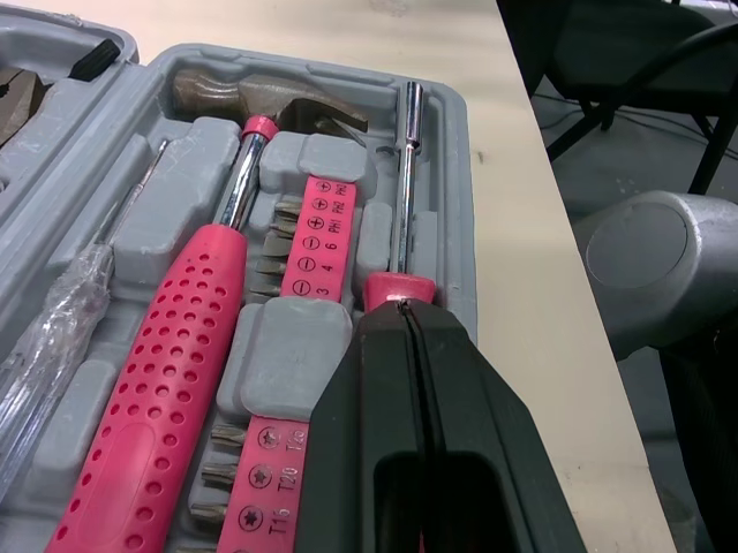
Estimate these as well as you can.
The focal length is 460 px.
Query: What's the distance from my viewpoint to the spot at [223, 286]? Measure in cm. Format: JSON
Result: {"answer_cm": 11.4}
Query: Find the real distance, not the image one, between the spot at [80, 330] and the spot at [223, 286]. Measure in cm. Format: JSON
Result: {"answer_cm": 3.5}
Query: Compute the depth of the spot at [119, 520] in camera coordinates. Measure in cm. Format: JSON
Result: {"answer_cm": 8.2}
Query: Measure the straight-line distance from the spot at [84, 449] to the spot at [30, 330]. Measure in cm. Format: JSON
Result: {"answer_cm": 3.3}
